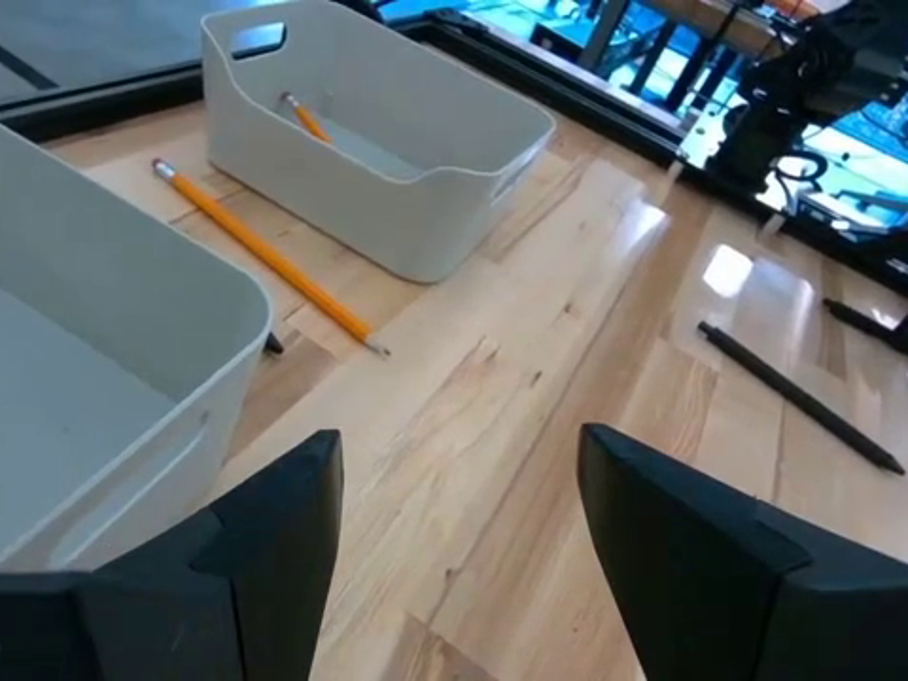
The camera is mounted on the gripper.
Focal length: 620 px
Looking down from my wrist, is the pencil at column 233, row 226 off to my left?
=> yes
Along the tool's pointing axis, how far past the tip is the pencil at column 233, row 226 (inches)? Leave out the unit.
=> 9.8
